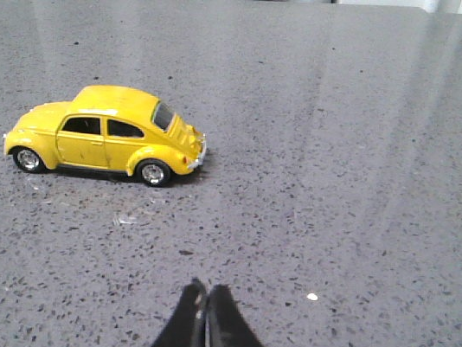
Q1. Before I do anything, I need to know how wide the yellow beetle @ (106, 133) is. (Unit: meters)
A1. 0.05 meters

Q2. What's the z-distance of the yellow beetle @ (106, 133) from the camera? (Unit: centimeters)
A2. 22 centimeters

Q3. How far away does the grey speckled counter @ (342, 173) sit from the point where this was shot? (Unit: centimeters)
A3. 25 centimeters

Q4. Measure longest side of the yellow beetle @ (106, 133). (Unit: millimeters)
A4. 106 millimeters

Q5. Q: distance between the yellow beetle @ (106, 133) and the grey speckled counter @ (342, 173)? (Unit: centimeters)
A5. 14 centimeters

